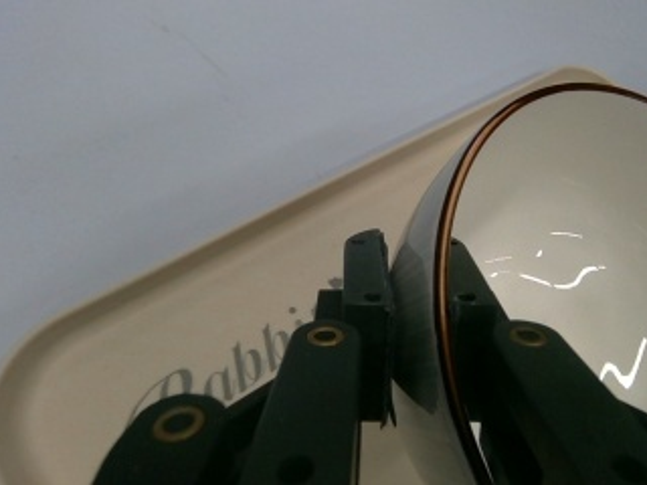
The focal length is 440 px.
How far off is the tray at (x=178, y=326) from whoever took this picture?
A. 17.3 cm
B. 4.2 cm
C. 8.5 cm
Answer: A.
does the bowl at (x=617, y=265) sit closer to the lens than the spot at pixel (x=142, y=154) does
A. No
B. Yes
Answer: B.
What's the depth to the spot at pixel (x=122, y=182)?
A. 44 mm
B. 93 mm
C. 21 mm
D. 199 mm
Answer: D.
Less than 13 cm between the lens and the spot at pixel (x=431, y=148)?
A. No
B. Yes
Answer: A.
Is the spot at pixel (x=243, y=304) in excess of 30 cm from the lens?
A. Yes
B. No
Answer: B.
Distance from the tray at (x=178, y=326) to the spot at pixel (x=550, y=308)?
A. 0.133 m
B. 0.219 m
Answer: A.
